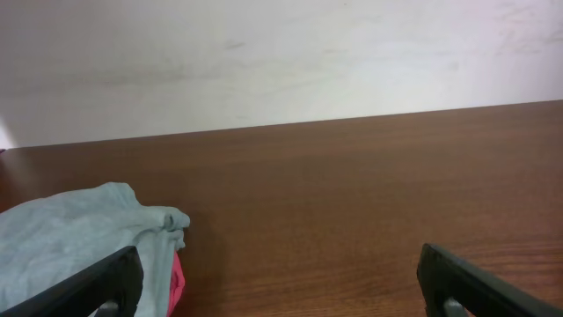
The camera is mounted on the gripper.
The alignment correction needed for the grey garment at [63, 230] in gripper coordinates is 18.0 cm to the left and 8.3 cm down.
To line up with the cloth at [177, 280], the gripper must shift left.
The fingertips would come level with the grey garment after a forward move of 11.2 cm.
